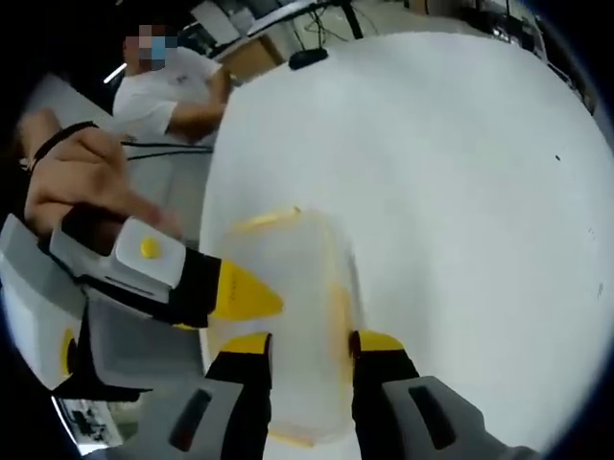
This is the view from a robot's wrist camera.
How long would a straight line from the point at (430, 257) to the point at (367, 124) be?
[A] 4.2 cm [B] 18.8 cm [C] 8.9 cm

B

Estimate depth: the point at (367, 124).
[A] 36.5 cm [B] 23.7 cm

B

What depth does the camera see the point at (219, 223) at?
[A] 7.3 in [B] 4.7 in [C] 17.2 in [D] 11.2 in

D

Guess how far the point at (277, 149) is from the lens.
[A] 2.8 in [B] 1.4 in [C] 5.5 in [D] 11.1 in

D

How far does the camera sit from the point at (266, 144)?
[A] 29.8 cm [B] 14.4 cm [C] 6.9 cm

A

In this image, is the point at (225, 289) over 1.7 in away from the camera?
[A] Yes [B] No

A

